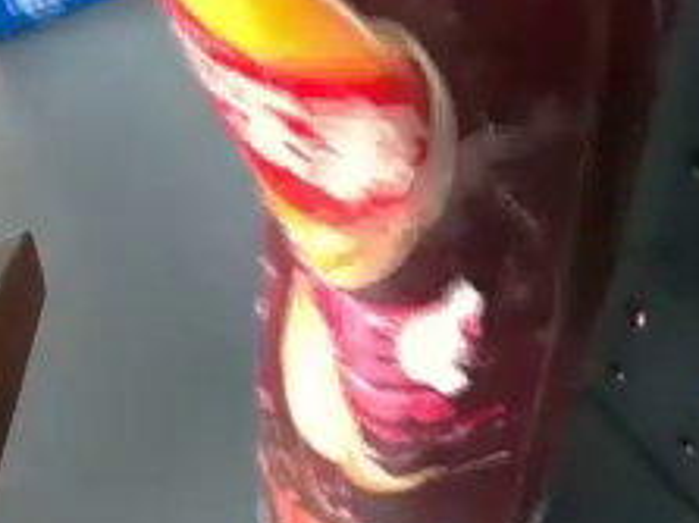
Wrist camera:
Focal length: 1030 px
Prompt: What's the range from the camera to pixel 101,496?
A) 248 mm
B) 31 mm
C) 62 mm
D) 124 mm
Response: A

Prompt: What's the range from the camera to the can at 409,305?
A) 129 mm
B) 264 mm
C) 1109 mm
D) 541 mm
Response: A

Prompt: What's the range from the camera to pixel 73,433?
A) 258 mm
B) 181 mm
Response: A

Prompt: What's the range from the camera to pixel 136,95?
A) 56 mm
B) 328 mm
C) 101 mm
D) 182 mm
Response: B

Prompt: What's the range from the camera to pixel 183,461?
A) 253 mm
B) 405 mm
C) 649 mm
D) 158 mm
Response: A

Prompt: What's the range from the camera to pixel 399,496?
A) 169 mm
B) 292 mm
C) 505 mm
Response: A

